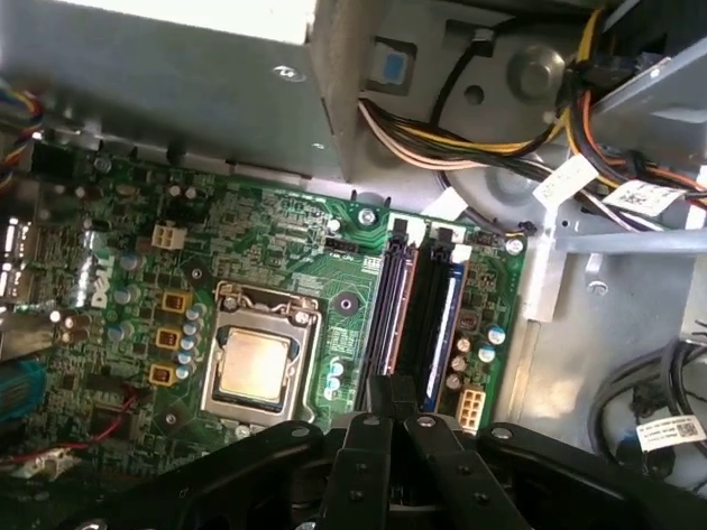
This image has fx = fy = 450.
Check whether the distance from the camera to the motherboard seen at column 131, row 279 is below 50 centimeters.
Answer: Yes.
For this image, determine the depth of the point at column 419, row 273. I need it in cm. Digits only.
Answer: 20.4
How much distance lies between the processor socket seen at column 256, row 369 and the motherboard seen at column 131, row 279, point to point (cm)? Digits only.
Answer: 7.7
Camera distance of the point at column 561, row 457 (cm)? Digits only.
Answer: 9.8
